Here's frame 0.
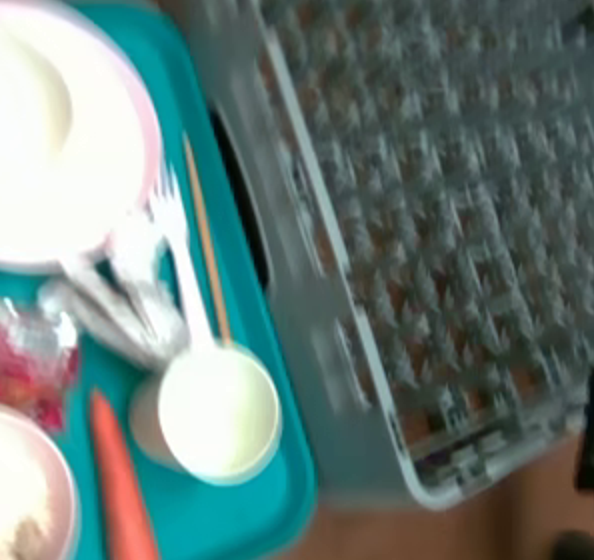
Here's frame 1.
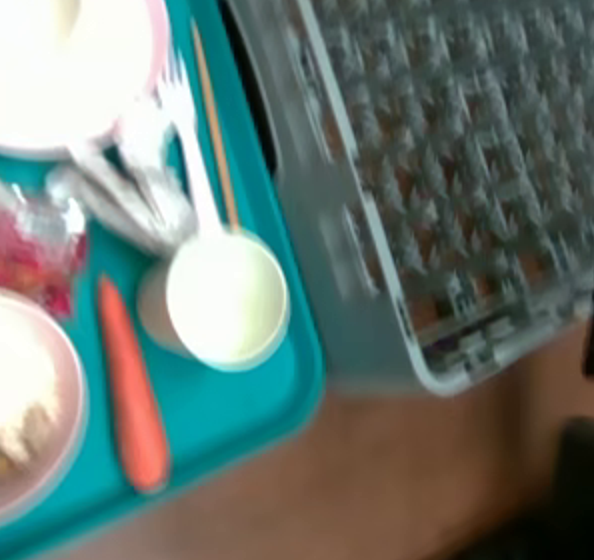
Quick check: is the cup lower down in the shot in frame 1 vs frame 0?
no
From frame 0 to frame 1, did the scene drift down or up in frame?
up
